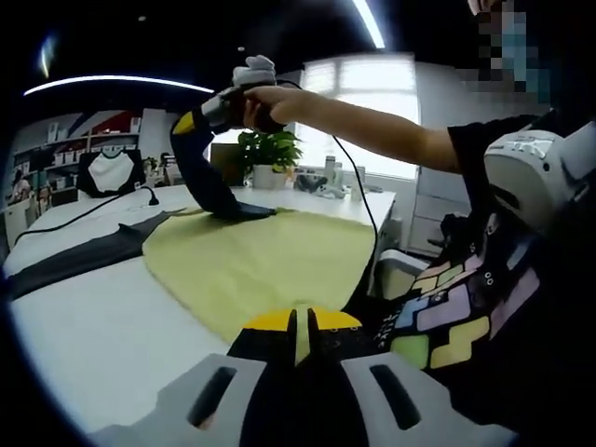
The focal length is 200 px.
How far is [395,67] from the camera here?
1.785 m

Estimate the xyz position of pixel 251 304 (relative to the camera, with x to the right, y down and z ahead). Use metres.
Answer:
(-0.044, 0.070, 0.148)

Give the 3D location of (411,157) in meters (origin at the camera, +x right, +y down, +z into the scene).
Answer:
(0.180, -0.107, 0.285)

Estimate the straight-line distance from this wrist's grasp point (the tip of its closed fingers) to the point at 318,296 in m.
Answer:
0.051

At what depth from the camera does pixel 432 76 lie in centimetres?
153.5

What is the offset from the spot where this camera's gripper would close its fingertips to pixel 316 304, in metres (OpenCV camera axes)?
(0.012, 0.021, 0.032)

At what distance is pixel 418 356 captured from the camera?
0.124m

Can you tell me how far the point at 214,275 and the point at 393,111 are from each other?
8.540 ft

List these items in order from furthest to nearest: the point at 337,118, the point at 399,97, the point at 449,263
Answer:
the point at 399,97 > the point at 337,118 > the point at 449,263

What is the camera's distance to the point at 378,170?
2.275m

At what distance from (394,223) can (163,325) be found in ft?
7.324

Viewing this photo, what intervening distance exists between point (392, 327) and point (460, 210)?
2.188 meters

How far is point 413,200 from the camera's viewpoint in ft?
6.376

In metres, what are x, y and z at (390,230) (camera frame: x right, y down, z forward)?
(0.976, 0.106, 2.079)

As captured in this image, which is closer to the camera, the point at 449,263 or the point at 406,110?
the point at 449,263

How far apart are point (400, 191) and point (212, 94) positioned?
14.493ft

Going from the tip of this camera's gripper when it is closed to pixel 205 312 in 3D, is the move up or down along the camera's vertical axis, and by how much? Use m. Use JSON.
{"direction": "down", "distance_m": 0.022}

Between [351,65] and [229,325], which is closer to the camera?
[229,325]

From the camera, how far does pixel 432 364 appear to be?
0.106 metres

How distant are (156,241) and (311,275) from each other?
23.1cm

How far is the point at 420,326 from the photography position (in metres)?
0.154

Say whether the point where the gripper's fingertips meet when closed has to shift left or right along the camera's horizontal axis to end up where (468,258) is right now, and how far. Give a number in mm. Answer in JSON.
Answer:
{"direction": "right", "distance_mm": 204}

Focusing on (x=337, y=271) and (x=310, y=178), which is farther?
(x=310, y=178)

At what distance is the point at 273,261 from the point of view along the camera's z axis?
23.1 centimetres

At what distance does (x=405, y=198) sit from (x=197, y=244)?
7.197 feet

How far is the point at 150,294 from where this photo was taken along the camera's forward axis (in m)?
0.130

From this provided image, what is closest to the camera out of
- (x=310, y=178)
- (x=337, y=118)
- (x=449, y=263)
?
(x=449, y=263)
